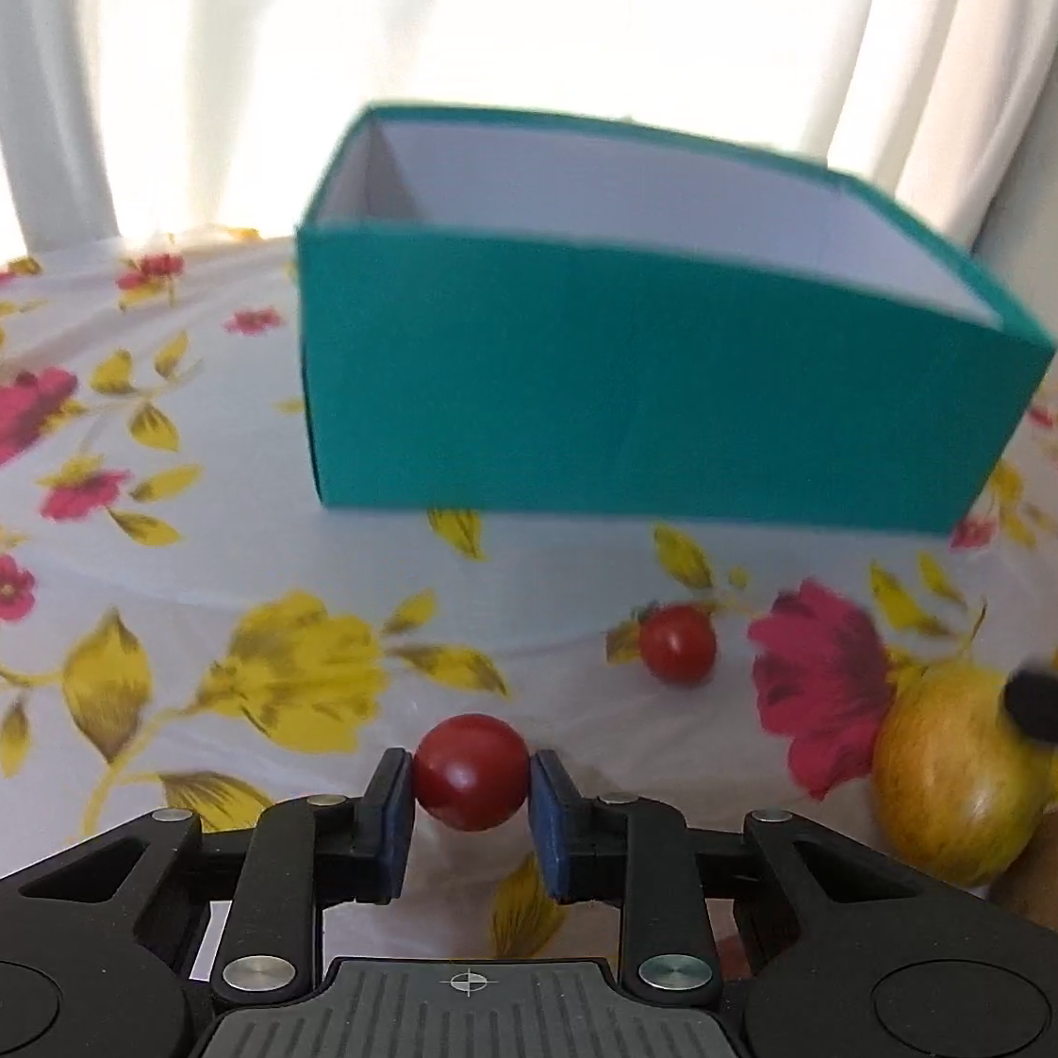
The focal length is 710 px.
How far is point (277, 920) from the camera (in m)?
0.070
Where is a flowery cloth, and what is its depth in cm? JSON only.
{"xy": [37, 586], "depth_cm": 22.3}
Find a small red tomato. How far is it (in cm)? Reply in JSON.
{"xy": [471, 760], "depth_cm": 13.8}
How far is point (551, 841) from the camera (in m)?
0.105
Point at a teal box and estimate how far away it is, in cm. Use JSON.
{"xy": [550, 313], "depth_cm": 19.3}
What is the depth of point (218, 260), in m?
0.388
